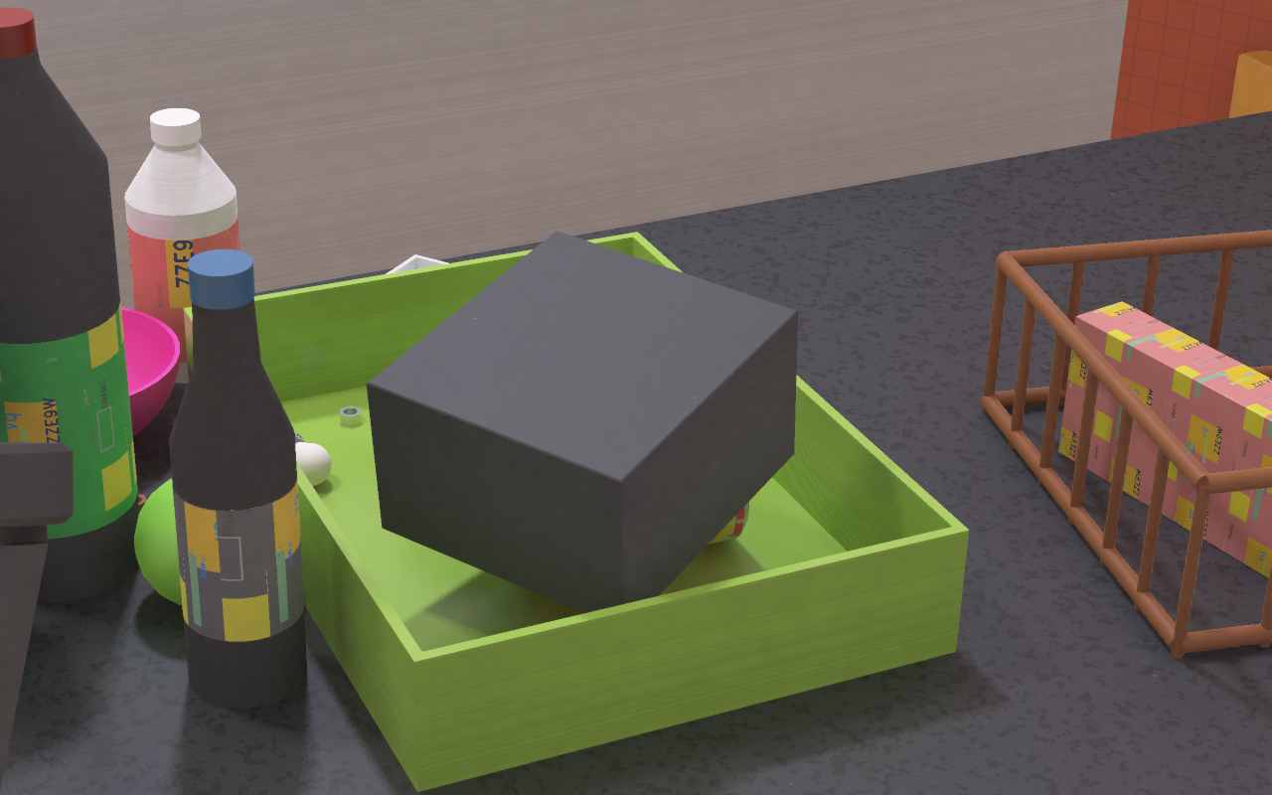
- If you measured straight from the bottle at (236, 502) to the box at (585, 422) with a ruler, what would you get? Give it in millimetres. Roughly is fine.
- 172 mm.
- If you measured straight from the point at (578, 634) to the nut at (350, 415) with a ruler, what would you get? Give it in millimetres. Roughly is fine.
- 354 mm.
- If you measured straight from the point at (486, 621) to the point at (884, 271) with a ruler, what would you get? Give it in millimetres. Roughly is fine.
- 523 mm.
- If you measured straight from the point at (198, 445) to the point at (35, 720) with a ruler, what would you get? Give it in millimetres. Roughly is fine.
- 172 mm.
- If you measured straight from the point at (791, 121) to the point at (262, 506) with a ruler, what would you get? Give it in millimetres. Roughly is fine.
- 1021 mm.
- The nut at (350, 415) is it farther from camera than the box at (585, 422)?
- Yes.
- Range to the point at (884, 271)? Give it in millimetres. Roughly is fine.
- 1621 mm.
- Out of the point at (35, 720) and the point at (791, 121), which is closer in?
- The point at (35, 720).
